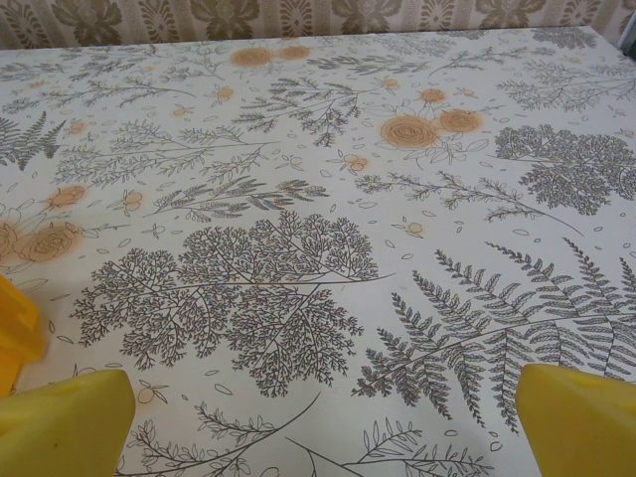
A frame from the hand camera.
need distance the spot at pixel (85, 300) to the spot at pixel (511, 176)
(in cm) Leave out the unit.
25.8

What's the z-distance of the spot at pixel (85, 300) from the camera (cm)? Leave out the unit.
19.7

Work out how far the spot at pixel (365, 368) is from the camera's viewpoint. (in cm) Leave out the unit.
17.0

